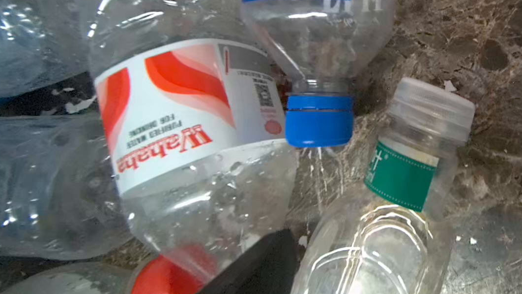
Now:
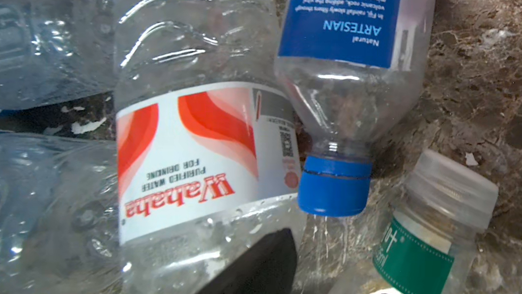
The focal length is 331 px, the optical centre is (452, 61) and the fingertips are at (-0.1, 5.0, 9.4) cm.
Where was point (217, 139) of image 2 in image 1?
[190, 94]
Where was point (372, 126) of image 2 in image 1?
[350, 65]
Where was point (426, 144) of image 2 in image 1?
[405, 76]
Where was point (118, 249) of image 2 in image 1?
[119, 202]
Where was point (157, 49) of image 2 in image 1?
[118, 16]
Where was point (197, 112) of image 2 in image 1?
[165, 71]
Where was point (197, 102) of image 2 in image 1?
[164, 61]
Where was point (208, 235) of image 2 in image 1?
[195, 180]
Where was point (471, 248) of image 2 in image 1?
[454, 161]
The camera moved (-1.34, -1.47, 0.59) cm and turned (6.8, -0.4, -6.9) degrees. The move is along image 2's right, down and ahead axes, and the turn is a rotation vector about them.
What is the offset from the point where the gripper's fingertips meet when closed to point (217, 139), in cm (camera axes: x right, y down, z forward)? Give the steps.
Same point in image 1: (190, 94)
Lens distortion: small, but non-square pixels can throw off triangulation
Estimated depth ≈ 13.4 cm
Right of the camera ≈ -9.5 cm
Down from the camera ≈ 2.9 cm
From the fingertips = (right, down, depth) - fingertips = (-9.5, 2.9, 13.4) - (-0.1, 5.0, 9.4) = (-9.4, -2.1, 4.0) cm
Would the fingertips close on that exact spot? no
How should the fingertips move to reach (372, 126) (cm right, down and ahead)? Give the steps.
Same point in image 1: (350, 65)
Lens distortion: small, but non-square pixels can throw off triangulation
Estimated depth ≈ 14.6 cm
Right of the camera ≈ -3.5 cm
Down from the camera ≈ 2.7 cm
From the fingertips = (right, down, depth) - fingertips = (-3.5, 2.7, 14.6) - (-0.1, 5.0, 9.4) = (-3.4, -2.3, 5.2) cm
Would the fingertips close on that exact spot? no
